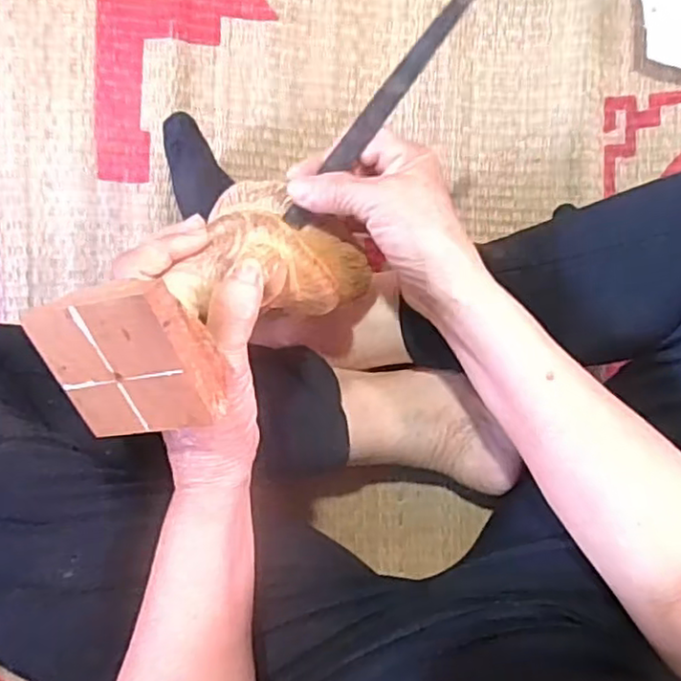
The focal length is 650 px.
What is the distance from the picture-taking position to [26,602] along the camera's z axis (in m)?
0.346

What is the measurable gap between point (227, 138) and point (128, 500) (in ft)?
0.933

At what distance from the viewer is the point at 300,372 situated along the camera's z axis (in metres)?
0.436

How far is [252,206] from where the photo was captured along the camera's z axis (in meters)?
0.399

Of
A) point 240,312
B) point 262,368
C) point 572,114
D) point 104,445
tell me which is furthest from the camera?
point 572,114

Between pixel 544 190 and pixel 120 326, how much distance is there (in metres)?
0.356

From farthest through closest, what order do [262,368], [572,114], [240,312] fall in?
[572,114]
[262,368]
[240,312]

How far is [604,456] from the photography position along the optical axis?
0.323m

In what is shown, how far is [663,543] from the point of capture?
0.310 metres

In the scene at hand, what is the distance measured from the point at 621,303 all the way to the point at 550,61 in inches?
9.06

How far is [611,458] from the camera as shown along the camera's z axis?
12.70 inches

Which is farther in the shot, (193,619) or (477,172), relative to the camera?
(477,172)

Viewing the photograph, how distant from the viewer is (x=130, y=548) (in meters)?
0.371

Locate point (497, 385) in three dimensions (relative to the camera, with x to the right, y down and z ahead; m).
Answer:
(0.090, 0.026, 0.359)

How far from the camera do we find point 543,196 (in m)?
0.506

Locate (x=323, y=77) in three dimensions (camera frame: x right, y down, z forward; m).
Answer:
(-0.010, -0.202, 0.512)

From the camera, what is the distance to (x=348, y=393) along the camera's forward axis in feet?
1.502

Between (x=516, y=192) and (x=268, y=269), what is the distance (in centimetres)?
24.4

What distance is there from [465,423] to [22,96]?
41.2 cm

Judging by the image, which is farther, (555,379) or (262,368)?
(262,368)

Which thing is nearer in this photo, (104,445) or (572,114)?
(104,445)

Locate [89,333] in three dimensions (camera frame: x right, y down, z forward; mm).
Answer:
(-107, -3, 295)

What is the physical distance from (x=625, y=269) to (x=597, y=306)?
0.027 meters
